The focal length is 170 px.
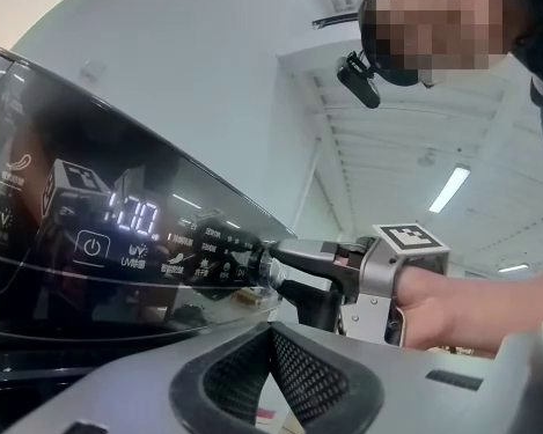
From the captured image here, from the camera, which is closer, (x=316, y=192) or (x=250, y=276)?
(x=250, y=276)

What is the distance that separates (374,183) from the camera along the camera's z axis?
9.962 feet

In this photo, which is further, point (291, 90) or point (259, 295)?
point (291, 90)

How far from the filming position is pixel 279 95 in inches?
55.49

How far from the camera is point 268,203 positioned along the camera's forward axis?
5.118ft

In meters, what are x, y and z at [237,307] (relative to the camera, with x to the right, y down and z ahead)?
(-0.035, 0.094, 0.165)

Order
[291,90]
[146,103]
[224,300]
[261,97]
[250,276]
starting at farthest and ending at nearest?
[291,90]
[261,97]
[146,103]
[250,276]
[224,300]

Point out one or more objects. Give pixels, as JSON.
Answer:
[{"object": "washing machine", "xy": [37, 286]}]

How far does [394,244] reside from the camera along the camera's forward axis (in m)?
0.144

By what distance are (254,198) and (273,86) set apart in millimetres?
978

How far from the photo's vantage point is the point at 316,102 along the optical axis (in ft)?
5.922

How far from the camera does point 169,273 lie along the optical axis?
109 mm

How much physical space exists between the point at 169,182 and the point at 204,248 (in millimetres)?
53

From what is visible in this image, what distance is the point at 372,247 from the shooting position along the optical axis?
5.94 inches

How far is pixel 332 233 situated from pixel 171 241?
5006 mm

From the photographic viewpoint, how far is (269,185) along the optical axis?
1530 millimetres

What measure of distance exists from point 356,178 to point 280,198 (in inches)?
85.52

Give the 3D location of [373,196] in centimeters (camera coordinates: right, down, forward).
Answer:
(217.7, -48.0, 347.8)
